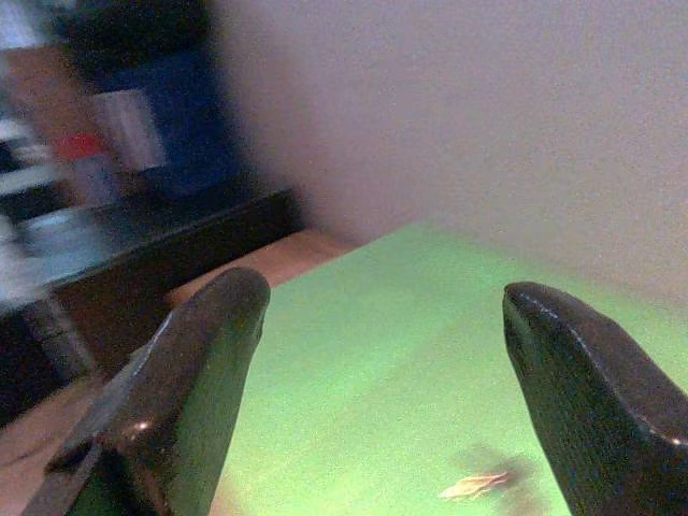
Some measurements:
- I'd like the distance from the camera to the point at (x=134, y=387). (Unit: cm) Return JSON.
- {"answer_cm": 6.1}
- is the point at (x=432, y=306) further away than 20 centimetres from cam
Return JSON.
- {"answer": true}
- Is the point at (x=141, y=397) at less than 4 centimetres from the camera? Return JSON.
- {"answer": false}
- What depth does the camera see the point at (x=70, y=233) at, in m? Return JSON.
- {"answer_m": 0.879}
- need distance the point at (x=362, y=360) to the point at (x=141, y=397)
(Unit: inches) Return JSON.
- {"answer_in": 14.8}
